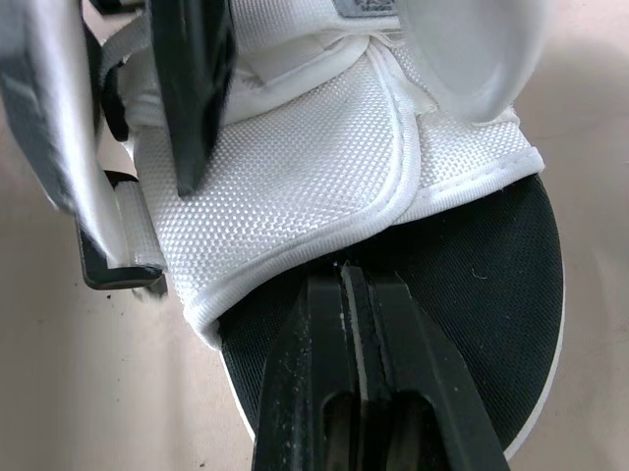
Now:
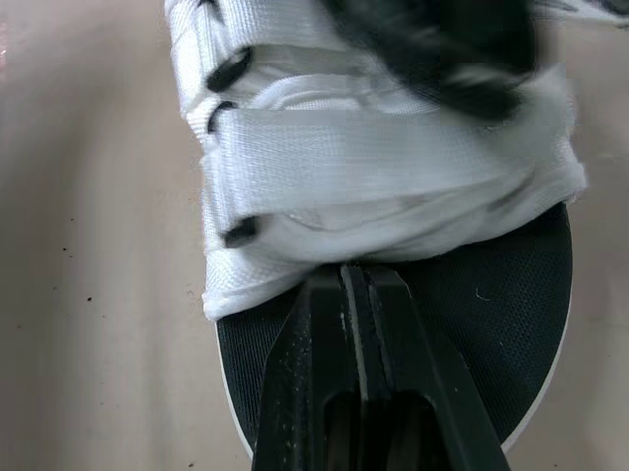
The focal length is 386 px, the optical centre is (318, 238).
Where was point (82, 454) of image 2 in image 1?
[96, 449]
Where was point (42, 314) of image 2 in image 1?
[62, 309]
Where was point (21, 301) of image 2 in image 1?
[42, 296]
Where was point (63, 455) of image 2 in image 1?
[78, 448]
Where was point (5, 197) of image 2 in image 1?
[31, 194]
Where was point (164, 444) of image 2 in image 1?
[176, 442]
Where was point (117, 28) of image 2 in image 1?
hidden
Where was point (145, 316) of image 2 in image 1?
[161, 315]
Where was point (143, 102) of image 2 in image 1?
hidden
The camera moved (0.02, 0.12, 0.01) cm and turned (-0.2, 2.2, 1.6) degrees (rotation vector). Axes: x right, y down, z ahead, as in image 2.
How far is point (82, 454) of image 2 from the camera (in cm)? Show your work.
Same point in image 1: (96, 449)
Lens distortion: small
With the camera's turn undone = (96, 449) rotated by (0.2, -2.2, -1.6) degrees = (82, 459)
Disparity in y = 459 - 454 = 5 px, too small to triangulate
Estimated depth ≈ 10.2 cm
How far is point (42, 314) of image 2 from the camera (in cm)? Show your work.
Same point in image 1: (62, 309)
Lens distortion: small
With the camera's turn undone = (62, 309) rotated by (0.2, -2.2, -1.6) degrees = (42, 317)
Disparity in y = 317 - 314 = 3 px, too small to triangulate
Estimated depth ≈ 12.6 cm
